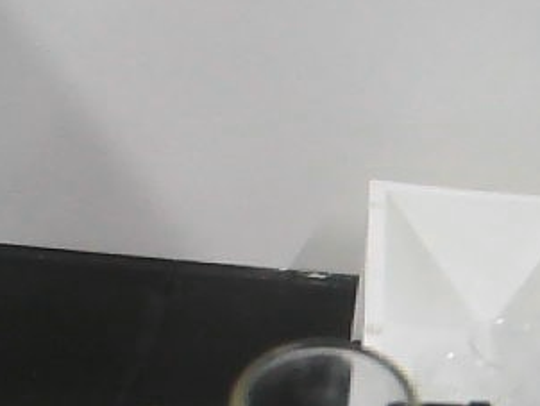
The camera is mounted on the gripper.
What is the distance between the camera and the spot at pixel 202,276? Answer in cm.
69.3
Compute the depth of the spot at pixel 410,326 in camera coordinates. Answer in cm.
58.0
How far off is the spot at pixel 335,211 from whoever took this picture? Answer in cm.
67.4
